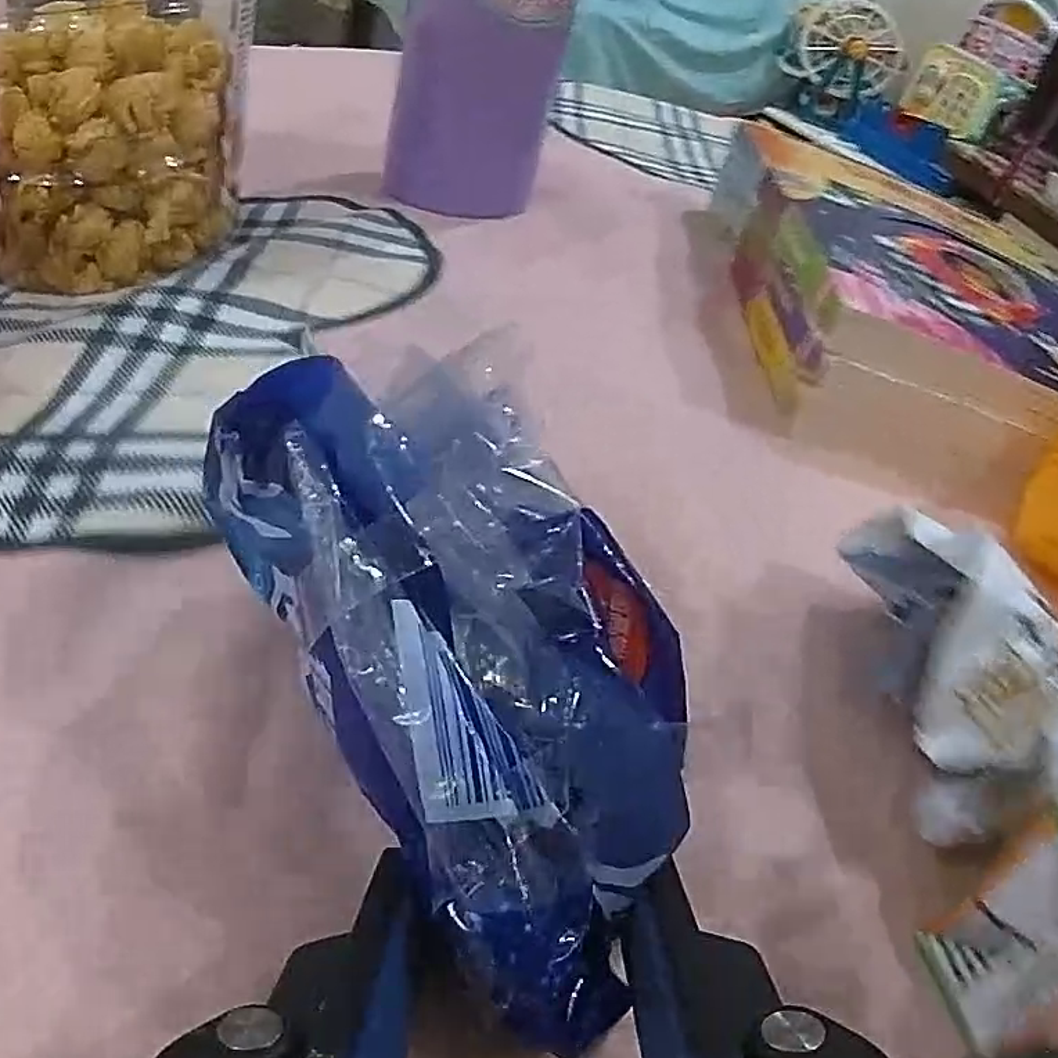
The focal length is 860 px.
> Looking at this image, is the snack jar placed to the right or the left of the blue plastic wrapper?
Left
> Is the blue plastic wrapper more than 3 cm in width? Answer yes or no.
Yes
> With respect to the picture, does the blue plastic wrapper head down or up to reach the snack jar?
Up
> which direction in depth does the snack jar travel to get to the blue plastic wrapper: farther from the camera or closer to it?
Closer
